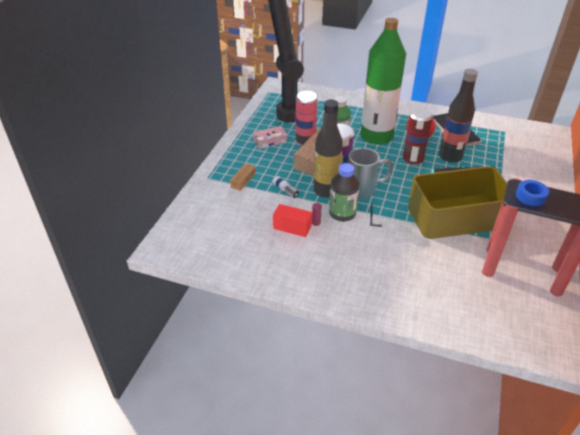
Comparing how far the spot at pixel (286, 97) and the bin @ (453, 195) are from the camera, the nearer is the bin @ (453, 195).
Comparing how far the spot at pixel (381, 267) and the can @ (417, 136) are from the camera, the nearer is the spot at pixel (381, 267).
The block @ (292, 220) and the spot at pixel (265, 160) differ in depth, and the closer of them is the block @ (292, 220).
